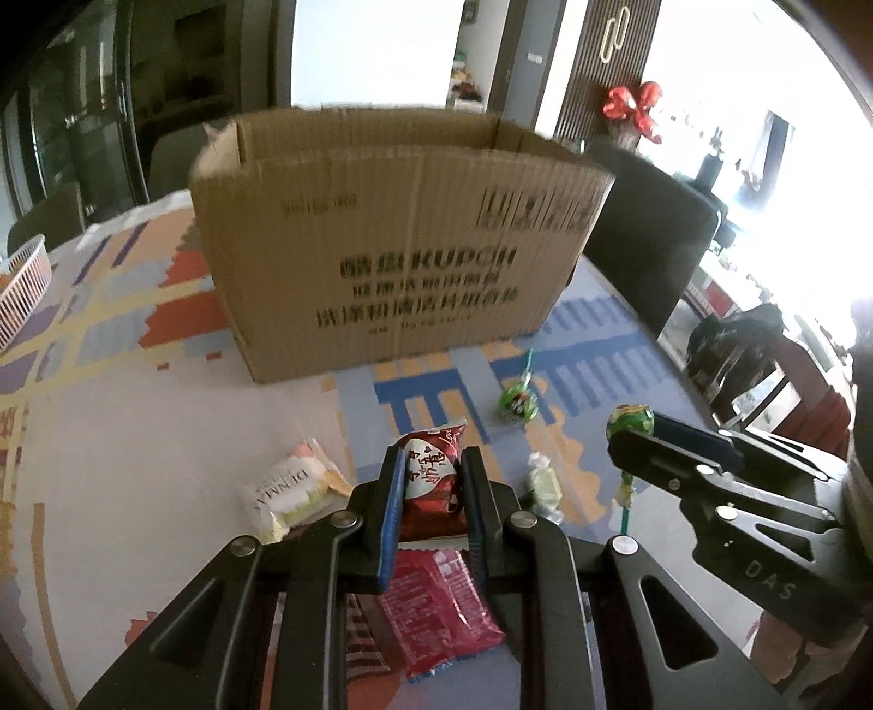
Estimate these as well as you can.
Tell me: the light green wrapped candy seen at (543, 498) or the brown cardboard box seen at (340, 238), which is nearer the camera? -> brown cardboard box
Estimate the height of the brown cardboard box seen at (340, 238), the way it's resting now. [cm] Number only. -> 14.9
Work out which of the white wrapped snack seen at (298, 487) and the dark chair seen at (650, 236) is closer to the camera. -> white wrapped snack
